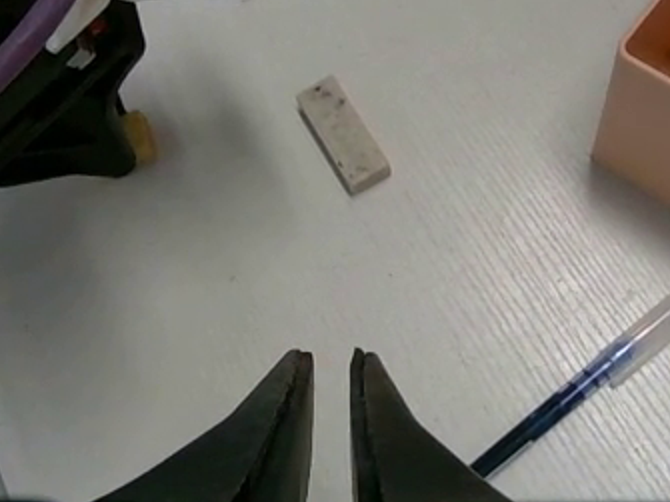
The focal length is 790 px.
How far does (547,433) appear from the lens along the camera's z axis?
31.0 centimetres

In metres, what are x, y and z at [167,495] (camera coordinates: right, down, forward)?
(-0.017, 0.025, 0.081)

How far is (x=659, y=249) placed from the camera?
0.323 meters

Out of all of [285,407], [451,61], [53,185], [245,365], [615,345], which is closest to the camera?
[285,407]

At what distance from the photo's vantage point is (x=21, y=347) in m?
0.370

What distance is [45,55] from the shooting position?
25.8cm

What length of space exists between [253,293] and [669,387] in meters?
0.181

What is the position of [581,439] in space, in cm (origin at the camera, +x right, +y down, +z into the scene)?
(9.9, 7.5, 30.7)

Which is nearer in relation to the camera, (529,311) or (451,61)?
(529,311)

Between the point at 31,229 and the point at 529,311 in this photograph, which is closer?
the point at 529,311

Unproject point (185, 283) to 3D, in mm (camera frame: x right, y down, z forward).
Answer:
(-69, 15, 363)

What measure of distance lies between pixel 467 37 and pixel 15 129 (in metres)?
0.203

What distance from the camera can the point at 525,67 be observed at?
1.181 ft

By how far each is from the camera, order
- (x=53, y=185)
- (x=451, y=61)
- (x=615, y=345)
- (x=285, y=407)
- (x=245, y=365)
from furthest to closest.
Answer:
(x=53, y=185) → (x=451, y=61) → (x=245, y=365) → (x=615, y=345) → (x=285, y=407)

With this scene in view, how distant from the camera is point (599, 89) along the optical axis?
350 mm

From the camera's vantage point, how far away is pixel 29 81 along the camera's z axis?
0.868 ft

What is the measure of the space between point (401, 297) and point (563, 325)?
6.9 centimetres

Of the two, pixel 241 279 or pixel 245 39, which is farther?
pixel 245 39

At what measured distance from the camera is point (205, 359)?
350 mm

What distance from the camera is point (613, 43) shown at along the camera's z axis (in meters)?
0.355

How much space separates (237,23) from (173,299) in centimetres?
14.3

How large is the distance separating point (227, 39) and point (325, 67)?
5.4cm

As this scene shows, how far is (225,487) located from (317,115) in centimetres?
29.3
